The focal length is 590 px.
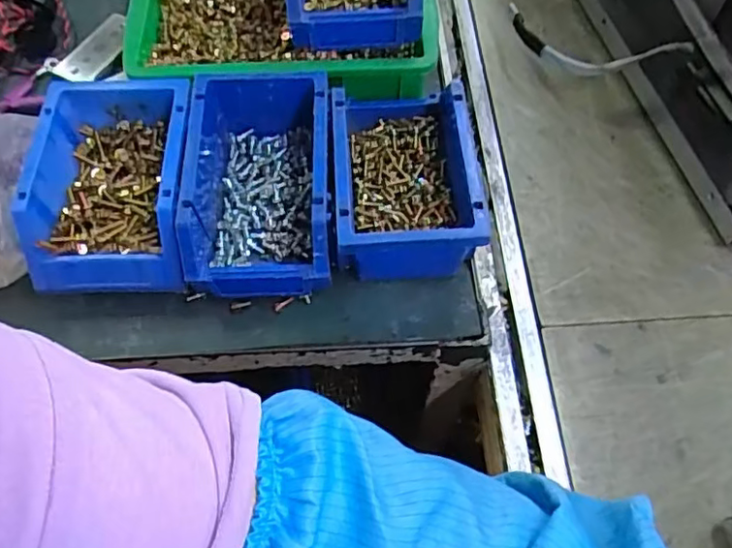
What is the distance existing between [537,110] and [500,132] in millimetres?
42

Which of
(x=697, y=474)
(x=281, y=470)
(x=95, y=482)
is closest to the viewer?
(x=95, y=482)

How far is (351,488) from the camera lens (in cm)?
26.2

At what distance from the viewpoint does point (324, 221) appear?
40.0 cm

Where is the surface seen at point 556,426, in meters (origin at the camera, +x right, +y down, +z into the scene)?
(0.136, 0.109, 0.421)

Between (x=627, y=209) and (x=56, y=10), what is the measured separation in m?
0.573

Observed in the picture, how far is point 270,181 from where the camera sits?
0.489 m

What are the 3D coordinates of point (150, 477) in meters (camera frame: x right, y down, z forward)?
(-0.076, 0.072, 0.209)

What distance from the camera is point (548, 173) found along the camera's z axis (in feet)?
1.716

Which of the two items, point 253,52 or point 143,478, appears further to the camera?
point 253,52

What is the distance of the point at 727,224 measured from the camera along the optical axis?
48.2 centimetres

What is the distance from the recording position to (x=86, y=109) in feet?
1.537

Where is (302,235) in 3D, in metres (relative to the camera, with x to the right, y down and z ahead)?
(-0.050, -0.030, 0.466)

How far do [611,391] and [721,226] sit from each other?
0.178 meters

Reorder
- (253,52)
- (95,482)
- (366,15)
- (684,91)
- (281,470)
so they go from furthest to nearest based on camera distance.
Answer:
(684,91)
(253,52)
(366,15)
(281,470)
(95,482)

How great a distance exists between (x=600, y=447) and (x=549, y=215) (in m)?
0.194

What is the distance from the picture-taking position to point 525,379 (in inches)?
17.29

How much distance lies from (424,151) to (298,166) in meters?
0.104

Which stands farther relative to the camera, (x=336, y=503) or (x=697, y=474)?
(x=697, y=474)

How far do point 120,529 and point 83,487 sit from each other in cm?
2.1

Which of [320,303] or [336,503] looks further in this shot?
[320,303]

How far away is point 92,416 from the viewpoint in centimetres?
20.7

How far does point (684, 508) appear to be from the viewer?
0.394 meters
